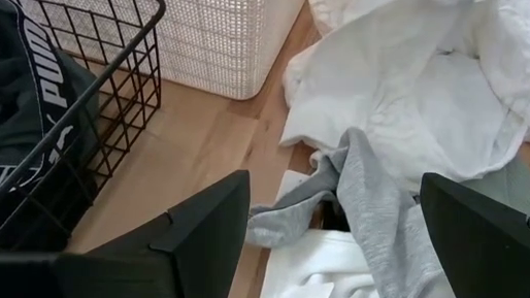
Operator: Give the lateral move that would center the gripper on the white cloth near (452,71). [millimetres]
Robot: Looks like 155 mm right.
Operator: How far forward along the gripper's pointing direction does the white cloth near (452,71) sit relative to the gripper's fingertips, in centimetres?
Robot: 28.6 cm or so.
